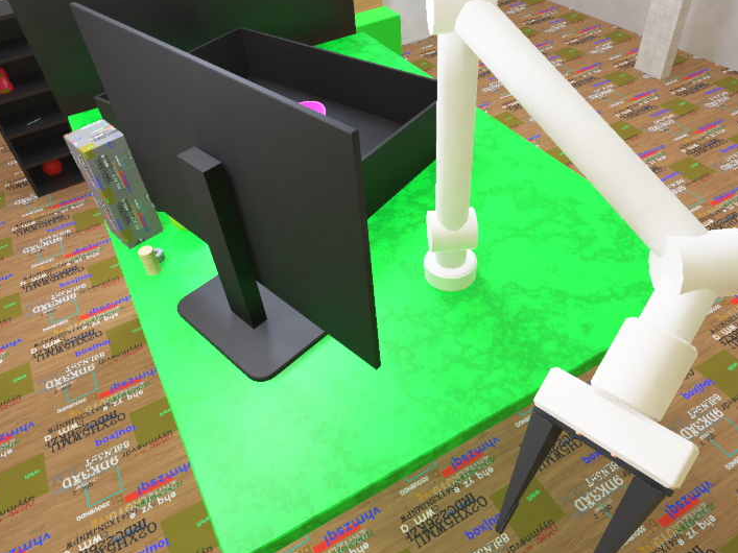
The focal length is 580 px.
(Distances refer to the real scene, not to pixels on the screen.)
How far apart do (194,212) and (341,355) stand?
0.948 feet

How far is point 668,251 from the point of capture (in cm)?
50.5

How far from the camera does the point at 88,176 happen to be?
0.929m

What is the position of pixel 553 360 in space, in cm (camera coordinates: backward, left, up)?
(-77.2, -24.6, -11.2)

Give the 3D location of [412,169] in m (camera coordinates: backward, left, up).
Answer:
(-1.070, -0.081, 0.198)

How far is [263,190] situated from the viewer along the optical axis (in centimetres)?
62.5

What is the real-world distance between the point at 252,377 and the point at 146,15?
1.032 metres

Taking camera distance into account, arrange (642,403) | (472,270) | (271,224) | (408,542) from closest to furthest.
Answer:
(642,403), (271,224), (472,270), (408,542)

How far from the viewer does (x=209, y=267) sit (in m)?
0.952

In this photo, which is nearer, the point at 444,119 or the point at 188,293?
the point at 444,119

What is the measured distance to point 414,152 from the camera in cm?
105.2

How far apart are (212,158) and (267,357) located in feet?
0.926

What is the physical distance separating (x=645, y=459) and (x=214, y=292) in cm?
63.7

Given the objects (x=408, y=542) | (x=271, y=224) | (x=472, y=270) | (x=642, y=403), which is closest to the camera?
(x=642, y=403)

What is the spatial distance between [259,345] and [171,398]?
0.132 m

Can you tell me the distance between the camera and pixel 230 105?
0.573 m

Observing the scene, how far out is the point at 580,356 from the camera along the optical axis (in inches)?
30.43

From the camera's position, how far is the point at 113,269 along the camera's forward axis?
2036 millimetres

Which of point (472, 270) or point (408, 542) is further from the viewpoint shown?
point (408, 542)

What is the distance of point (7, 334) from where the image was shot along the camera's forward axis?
1852mm

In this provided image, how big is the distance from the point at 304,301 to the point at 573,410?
13.32 inches

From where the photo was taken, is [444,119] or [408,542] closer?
[444,119]

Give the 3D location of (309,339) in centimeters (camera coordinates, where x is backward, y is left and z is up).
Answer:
(-81.5, 8.3, -8.8)
